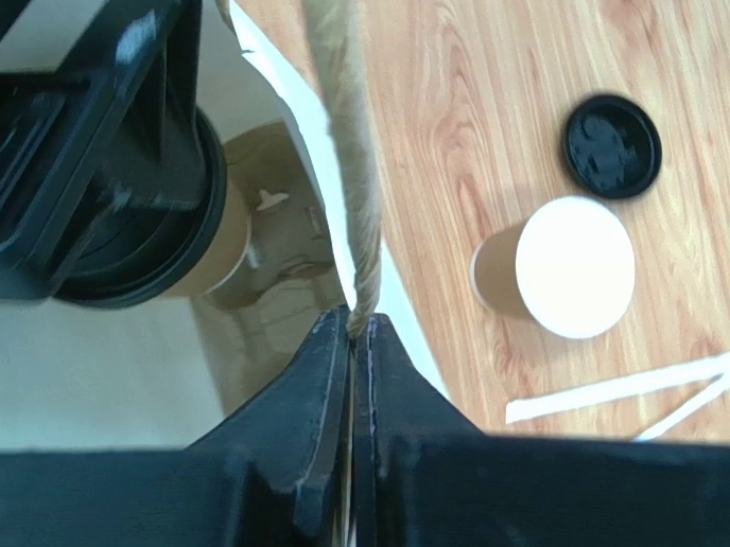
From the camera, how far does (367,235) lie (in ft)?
0.395

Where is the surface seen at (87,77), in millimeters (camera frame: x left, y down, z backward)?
(58, -41, -139)

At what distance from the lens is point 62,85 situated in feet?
0.458

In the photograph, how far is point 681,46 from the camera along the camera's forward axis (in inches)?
23.58

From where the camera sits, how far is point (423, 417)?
3.50 inches

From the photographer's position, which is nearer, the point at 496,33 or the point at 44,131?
the point at 44,131

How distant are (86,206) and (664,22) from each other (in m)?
0.591

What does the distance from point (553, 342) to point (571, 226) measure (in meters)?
0.129

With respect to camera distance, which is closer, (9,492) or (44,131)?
(9,492)

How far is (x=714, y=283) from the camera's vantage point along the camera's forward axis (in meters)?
0.594

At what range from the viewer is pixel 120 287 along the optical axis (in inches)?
9.35

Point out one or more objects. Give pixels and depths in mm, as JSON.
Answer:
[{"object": "open cup", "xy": [561, 268], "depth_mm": 440}, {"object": "loose black lid", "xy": [612, 146], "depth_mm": 563}]

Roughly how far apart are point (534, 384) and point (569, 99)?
0.233 meters

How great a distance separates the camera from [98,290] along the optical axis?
0.781ft

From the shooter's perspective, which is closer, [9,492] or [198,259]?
[9,492]

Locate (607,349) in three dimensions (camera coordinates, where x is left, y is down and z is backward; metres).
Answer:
(-0.194, 0.060, -0.556)

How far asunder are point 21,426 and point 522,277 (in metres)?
0.323

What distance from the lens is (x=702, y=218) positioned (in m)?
0.594
